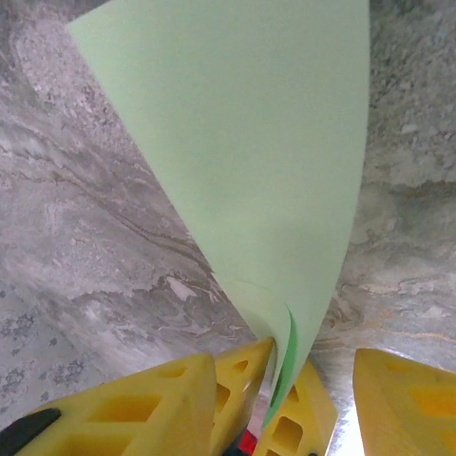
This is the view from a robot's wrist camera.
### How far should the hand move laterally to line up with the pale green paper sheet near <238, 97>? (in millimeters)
12 mm to the left

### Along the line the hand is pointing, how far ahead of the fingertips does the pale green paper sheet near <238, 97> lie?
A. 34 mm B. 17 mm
A

